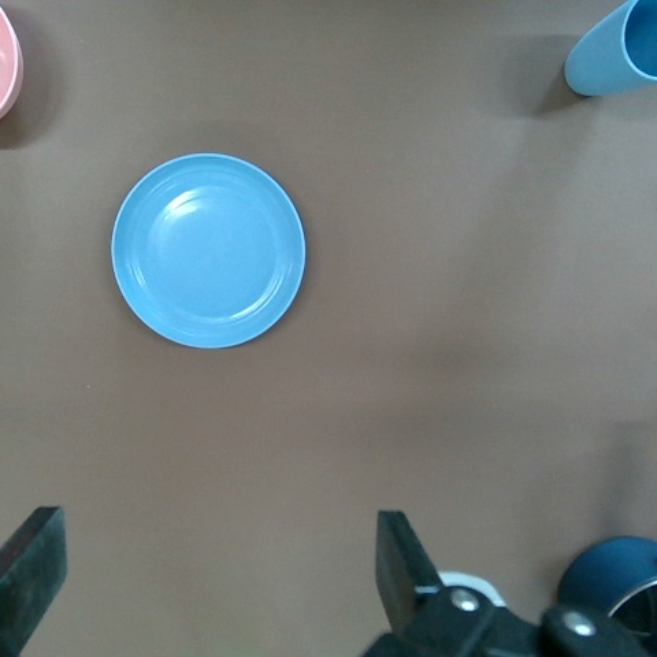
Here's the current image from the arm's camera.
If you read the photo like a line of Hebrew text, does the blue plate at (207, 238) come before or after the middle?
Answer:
After
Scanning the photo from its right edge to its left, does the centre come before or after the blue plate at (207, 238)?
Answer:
Before
